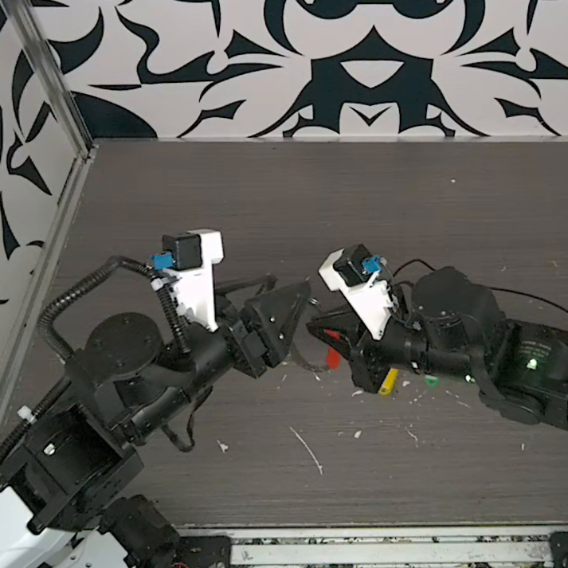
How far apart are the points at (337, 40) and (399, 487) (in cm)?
74.5
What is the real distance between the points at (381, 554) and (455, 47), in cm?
83.1
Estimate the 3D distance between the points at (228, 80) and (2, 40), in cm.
38.2
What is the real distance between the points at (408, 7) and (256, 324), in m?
0.69
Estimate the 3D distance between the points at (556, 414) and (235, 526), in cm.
48.2
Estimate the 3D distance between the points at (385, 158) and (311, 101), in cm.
18.6
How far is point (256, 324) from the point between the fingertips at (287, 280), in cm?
7.5
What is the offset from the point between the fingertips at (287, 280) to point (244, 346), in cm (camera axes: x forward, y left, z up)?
-8.9, 3.1, -4.9
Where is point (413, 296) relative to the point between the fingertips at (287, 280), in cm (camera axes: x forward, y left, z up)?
-10.3, -12.0, -0.1
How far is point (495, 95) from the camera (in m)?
1.21
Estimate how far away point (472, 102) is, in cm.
121.1
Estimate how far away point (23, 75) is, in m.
1.07
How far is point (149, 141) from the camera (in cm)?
126.8
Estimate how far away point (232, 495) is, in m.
0.81
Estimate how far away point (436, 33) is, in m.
1.09
